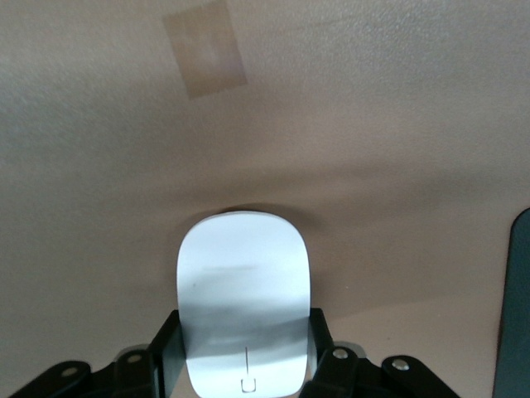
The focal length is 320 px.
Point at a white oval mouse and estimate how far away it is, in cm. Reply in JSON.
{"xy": [243, 290], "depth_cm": 14.6}
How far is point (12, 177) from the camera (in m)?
0.13
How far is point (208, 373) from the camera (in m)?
0.16
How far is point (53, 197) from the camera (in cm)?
13.8
